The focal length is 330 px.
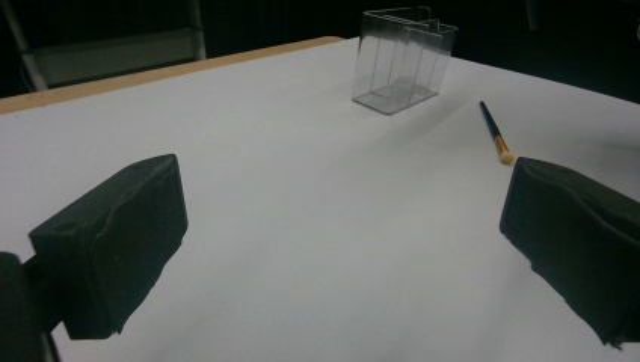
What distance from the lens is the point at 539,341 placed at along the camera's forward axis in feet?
0.557

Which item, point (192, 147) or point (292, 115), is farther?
point (292, 115)

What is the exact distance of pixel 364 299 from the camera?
18.3cm

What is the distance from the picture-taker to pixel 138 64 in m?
1.563

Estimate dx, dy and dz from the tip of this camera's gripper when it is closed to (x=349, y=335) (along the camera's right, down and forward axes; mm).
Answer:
(10, 83, 58)

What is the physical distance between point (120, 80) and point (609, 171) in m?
0.594

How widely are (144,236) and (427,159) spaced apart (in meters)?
0.283

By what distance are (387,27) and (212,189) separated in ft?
0.813

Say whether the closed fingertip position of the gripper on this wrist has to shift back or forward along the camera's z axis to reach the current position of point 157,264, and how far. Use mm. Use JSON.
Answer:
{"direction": "back", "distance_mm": 36}

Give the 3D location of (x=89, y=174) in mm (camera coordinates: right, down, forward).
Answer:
(-180, -6, 254)

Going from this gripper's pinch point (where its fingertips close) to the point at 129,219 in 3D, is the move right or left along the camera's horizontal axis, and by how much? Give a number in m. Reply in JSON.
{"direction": "left", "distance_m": 0.042}

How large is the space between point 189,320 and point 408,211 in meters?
0.163

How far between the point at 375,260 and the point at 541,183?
5.72 inches

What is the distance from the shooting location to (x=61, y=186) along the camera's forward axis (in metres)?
0.240

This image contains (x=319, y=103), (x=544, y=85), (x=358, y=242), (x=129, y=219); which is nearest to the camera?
(x=129, y=219)

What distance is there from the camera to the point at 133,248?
0.064 meters

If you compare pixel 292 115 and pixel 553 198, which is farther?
pixel 292 115

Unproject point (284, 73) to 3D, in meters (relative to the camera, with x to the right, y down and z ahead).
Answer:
(-0.052, -0.158, 0.478)

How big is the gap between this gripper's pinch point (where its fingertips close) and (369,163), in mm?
194

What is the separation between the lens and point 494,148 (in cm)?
33.8

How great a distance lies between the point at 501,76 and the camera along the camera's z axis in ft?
1.829

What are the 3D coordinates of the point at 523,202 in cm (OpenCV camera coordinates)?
(4.8, 0.5, 7.7)

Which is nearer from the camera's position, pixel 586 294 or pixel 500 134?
pixel 586 294

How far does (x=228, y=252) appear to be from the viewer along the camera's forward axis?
0.665ft

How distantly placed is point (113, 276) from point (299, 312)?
128 millimetres

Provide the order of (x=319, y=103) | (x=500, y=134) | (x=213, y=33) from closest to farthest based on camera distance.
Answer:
(x=500, y=134) < (x=319, y=103) < (x=213, y=33)

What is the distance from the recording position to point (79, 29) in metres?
1.378
